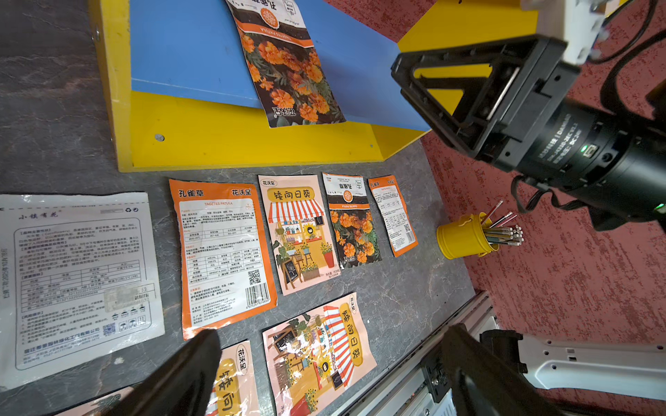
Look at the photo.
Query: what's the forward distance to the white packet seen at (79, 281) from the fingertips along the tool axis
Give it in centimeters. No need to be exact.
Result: 10 centimeters
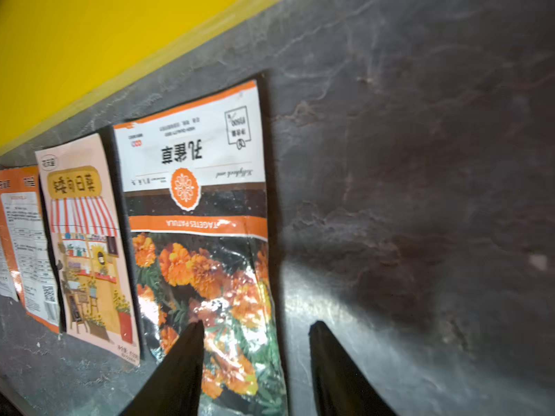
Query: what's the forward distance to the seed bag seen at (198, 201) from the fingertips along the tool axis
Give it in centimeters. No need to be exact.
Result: 6 centimeters
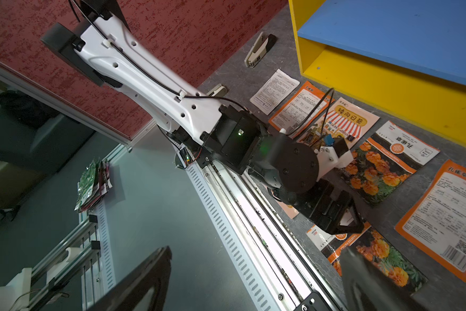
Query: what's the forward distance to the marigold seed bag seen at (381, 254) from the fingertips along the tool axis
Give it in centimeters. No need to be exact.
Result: 17 centimeters
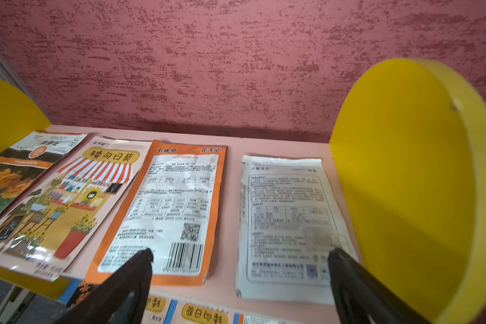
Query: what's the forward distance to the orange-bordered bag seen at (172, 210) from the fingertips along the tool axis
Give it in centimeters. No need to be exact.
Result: 9 centimeters
